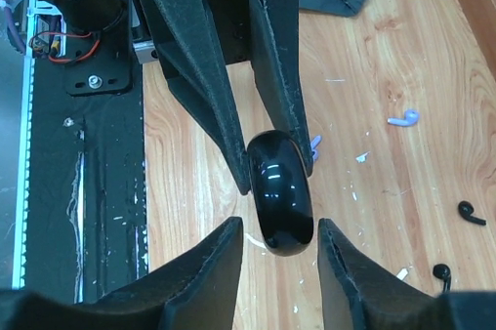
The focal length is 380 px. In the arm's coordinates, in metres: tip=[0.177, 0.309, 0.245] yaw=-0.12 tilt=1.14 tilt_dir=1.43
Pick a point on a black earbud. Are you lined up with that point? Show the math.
Black earbud: pixel (465, 207)
Spot straight below the gripper: (279, 228)
Offset right in the image ≈ 0.185 m
Offset up in the image ≈ 0.053 m
Image right, in the arm's axes = (cos(yaw), sin(yaw)) = (cos(-0.12), sin(-0.12)) = (0.993, -0.120)
Image up, in the arm's axes = (-sin(yaw), cos(yaw)) = (0.120, 0.993)
Move = offset right × image right + offset up × image up = 0.185 × (0.993, -0.120) + 0.053 × (0.120, 0.993) = (0.190, 0.030) m
Target = tip + move = (0.177, 0.309) + (0.190, 0.030) = (0.367, 0.339) m
Distance to move = √(0.190² + 0.030²) = 0.192 m
Lined up (within 0.02 m)? 0.192 ≥ 0.02, so no
